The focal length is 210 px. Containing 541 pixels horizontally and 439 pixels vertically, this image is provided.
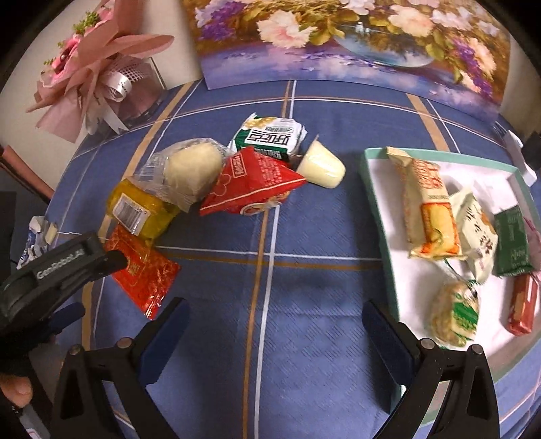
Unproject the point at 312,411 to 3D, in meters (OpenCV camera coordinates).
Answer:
(0.029, 0.132, 0.115)

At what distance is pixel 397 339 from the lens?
6.6 cm

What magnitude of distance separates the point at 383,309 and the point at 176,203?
16.2 cm

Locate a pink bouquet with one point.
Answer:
(98, 74)

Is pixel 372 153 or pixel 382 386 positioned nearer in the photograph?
pixel 382 386

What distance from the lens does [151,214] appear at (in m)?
0.161

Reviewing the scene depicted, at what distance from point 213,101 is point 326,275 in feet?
1.022

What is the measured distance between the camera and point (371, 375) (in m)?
0.119

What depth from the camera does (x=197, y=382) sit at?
5.27 inches

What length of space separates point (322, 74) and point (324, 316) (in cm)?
34.3

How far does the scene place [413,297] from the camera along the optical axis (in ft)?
0.438

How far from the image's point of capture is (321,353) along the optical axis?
0.438 feet

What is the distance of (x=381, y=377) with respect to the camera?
117 millimetres

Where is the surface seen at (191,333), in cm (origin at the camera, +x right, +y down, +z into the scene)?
(-6.9, 8.0, 15.1)

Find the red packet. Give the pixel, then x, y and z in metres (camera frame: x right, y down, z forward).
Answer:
[149, 274], at (-0.117, 0.034, 0.168)

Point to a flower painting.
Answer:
(355, 44)

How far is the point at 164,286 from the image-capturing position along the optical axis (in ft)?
0.551

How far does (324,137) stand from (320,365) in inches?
8.73

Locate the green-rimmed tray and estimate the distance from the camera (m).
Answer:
(379, 209), 0.138 m

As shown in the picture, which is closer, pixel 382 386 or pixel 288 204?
pixel 382 386
